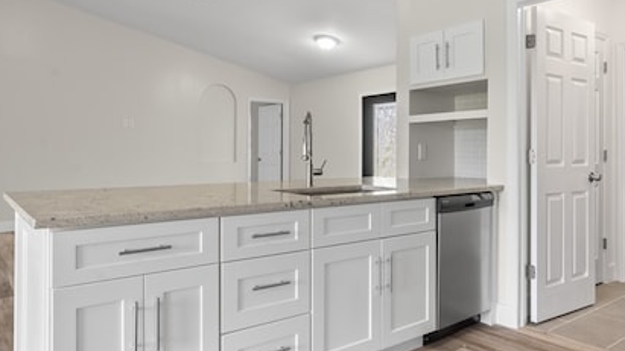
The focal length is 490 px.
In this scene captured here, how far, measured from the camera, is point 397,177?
3672mm

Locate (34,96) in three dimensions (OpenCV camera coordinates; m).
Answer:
(-3.54, -1.00, 6.02)

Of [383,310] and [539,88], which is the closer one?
[383,310]

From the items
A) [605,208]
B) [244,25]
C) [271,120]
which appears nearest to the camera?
[605,208]

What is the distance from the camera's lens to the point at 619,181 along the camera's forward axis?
4357mm

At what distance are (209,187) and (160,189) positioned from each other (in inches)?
10.8

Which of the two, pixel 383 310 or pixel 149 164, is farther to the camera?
pixel 149 164

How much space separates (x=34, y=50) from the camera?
603 cm

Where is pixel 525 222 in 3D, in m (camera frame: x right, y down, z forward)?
(1.28, 0.29, 3.12)

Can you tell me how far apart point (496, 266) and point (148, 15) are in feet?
16.9

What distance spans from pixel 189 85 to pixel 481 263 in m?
5.45

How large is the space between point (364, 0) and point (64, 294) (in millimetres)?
4236

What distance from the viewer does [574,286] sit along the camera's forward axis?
342 cm

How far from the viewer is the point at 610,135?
435cm

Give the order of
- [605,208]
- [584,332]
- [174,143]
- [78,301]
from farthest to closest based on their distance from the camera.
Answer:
1. [174,143]
2. [605,208]
3. [584,332]
4. [78,301]

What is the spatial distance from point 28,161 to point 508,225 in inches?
221

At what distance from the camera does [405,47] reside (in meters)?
3.62

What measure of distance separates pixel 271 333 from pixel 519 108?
2.04 metres

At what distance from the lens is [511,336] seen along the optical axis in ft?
9.66

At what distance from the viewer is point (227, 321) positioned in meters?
1.81

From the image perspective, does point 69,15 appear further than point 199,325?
Yes

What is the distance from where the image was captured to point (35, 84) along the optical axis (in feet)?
19.8

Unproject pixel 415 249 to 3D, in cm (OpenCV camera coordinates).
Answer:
(53, 39, 261)
